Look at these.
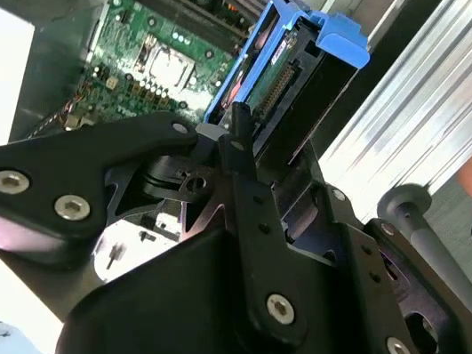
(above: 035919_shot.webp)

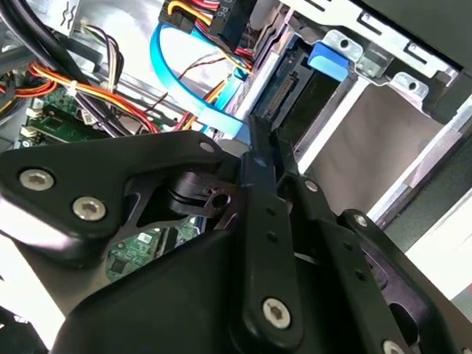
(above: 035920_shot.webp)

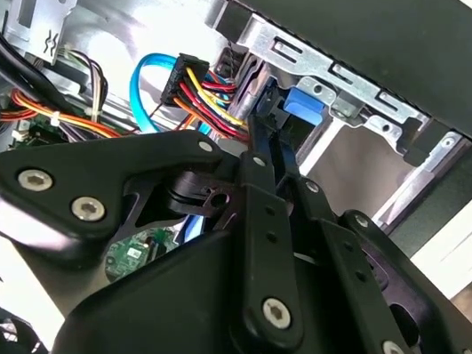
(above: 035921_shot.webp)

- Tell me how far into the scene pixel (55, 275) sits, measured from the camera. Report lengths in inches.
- 2.6 inches
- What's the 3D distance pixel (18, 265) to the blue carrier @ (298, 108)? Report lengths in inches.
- 4.5 inches
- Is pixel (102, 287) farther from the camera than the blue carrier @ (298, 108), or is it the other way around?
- the blue carrier @ (298, 108)
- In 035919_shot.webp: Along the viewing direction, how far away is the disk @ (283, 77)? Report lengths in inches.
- 5.4 inches
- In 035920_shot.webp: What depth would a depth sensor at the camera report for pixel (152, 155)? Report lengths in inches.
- 3.8 inches
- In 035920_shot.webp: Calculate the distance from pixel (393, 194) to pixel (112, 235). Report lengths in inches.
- 5.5 inches
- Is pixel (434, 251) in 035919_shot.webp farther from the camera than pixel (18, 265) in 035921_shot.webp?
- yes
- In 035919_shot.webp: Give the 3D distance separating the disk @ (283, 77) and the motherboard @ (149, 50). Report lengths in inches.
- 12.6 inches
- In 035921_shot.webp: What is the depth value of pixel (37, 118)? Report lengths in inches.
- 12.1 inches
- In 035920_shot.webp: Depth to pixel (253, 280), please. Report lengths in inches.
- 2.7 inches
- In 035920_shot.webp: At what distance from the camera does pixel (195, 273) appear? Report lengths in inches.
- 2.9 inches
